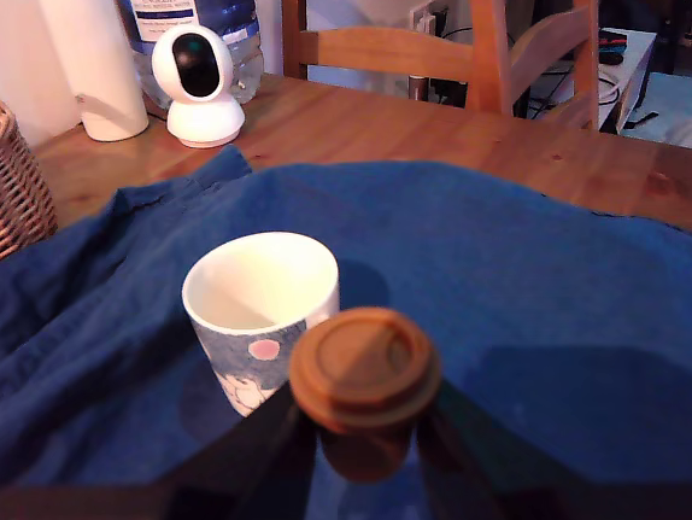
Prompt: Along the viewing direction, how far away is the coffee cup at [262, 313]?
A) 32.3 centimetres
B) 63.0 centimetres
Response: A

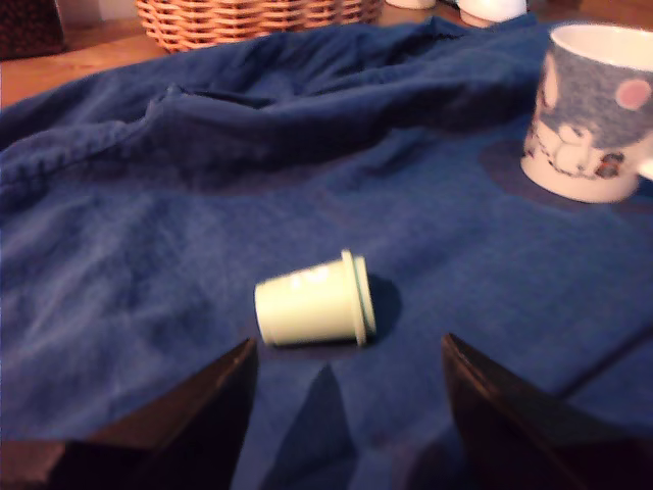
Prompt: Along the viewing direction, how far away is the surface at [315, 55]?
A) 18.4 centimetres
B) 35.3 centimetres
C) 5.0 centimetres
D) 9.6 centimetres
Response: B

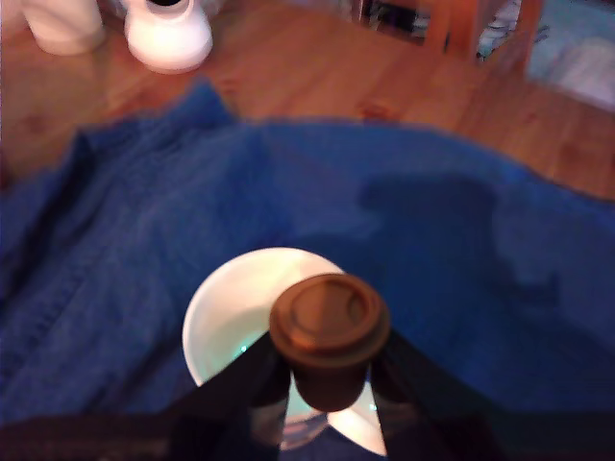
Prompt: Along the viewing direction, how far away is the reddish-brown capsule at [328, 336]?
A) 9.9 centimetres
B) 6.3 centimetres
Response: A

